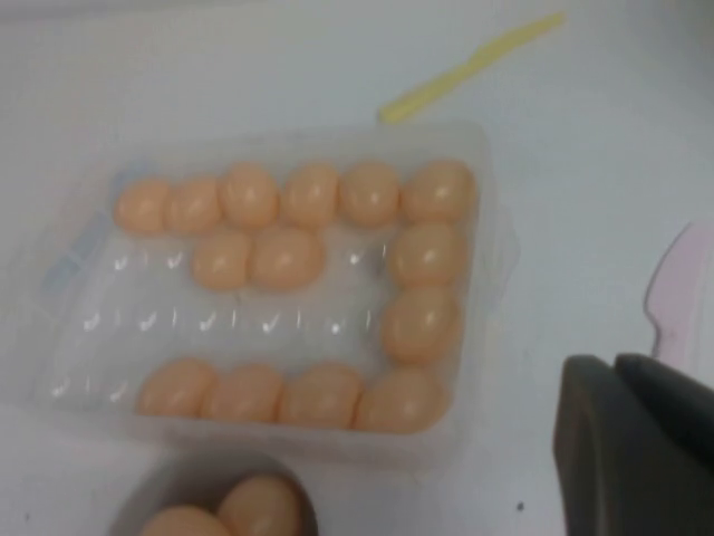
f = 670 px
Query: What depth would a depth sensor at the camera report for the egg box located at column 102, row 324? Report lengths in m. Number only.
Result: 0.517
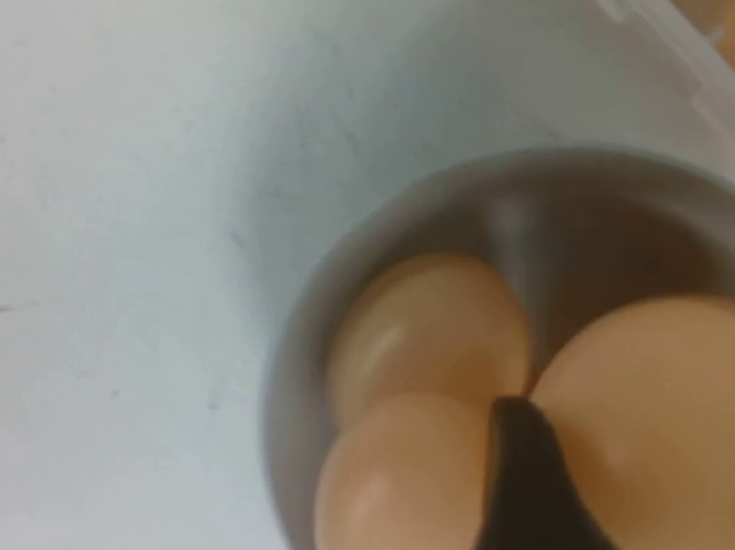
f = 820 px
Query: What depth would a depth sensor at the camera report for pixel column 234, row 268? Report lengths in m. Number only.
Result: 0.230
